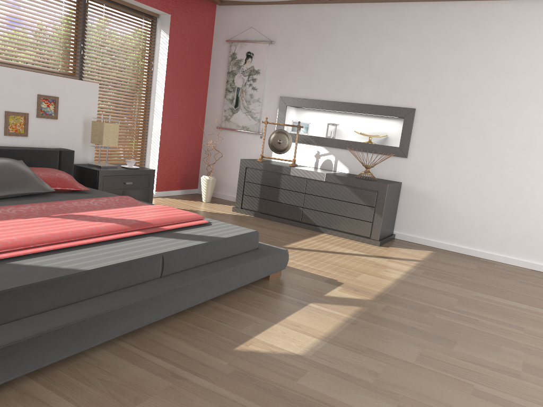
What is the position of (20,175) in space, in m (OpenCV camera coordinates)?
(-1.72, -0.19, 3.23)

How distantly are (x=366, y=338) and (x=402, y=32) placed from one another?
11.7 ft

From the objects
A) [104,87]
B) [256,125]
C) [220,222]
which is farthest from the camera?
[256,125]

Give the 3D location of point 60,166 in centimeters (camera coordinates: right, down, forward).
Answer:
(-186, -33, 415)

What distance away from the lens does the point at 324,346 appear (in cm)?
224

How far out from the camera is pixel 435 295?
3.23 meters

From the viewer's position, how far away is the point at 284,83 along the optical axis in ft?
18.2

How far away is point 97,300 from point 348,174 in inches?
137

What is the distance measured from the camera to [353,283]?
3.27m

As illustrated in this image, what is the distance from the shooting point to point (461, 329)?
2.68 metres

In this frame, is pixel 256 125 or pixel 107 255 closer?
pixel 107 255

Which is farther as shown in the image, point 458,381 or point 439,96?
point 439,96

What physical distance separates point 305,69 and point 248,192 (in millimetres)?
1567

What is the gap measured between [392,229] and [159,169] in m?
2.79

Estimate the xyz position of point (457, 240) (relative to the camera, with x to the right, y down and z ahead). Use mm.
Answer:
(1868, 369, 4712)

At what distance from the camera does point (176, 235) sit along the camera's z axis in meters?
2.73

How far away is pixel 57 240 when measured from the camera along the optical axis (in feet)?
7.25

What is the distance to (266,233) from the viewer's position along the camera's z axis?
175 inches

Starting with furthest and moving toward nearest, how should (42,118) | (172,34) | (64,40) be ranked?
(172,34) > (64,40) > (42,118)

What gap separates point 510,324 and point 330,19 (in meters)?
3.72

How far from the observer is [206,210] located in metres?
5.25

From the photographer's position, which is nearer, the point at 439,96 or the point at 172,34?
the point at 439,96

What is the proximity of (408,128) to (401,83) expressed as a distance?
0.48 metres
